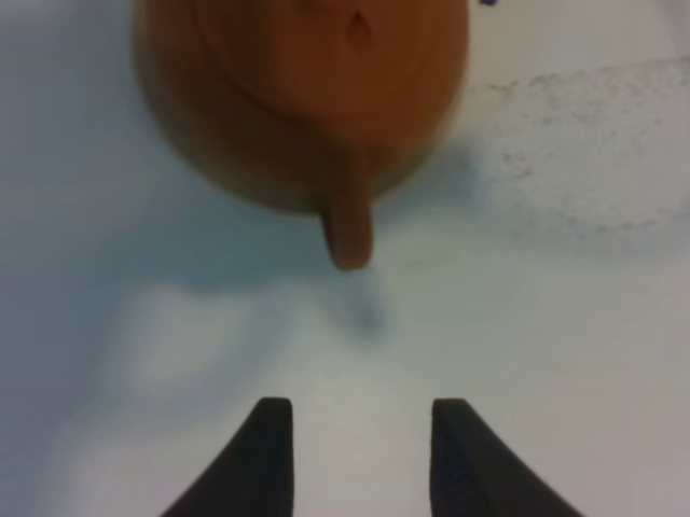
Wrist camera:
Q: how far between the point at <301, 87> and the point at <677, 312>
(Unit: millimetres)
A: 172 mm
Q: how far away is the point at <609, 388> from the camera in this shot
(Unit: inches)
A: 9.6 in
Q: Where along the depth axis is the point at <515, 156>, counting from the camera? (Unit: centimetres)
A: 23.3 cm
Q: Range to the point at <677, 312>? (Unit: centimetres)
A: 24.5 cm
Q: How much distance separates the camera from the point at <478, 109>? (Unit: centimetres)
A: 22.9 cm
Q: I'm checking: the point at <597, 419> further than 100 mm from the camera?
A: yes
